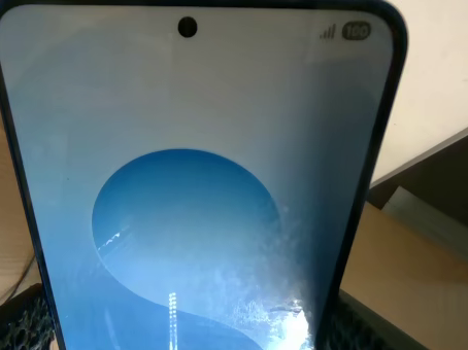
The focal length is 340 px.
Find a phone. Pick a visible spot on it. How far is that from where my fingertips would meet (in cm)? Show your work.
Where the fingertips would meet: pixel (186, 304), depth ≈ 9.5 cm
Phone: pixel (195, 108), depth ≈ 6.8 cm
Ahead = object depth − fingertip depth = 6.8 − 9.5 = -2.7 cm
Right of the fingertips ≈ 0.2 cm
Down from the fingertips ≈ -4.9 cm
Distance = √(ahead² + right² + down²) = √((-2.7)² + 0.2² + (-4.9)²) = 5.6 cm
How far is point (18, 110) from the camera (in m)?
0.070
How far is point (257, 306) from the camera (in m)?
0.088
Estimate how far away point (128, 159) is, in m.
0.073
